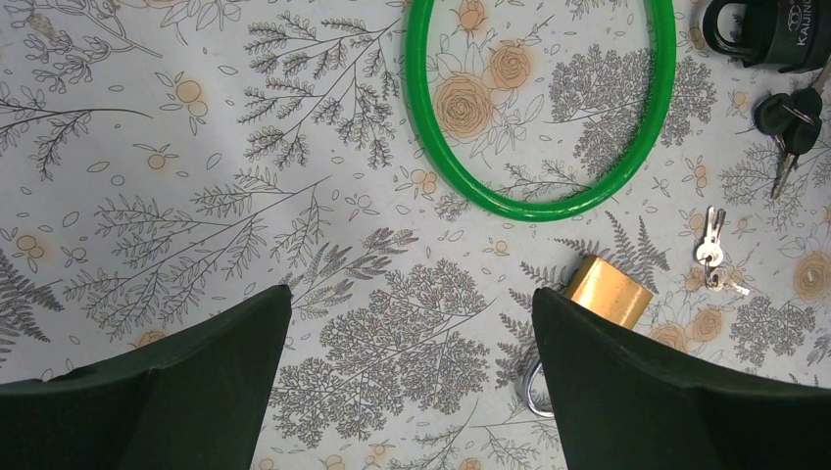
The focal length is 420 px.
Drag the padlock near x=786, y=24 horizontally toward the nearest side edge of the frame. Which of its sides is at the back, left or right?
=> Left
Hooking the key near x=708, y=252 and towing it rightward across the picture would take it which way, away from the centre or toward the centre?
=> Away from the centre
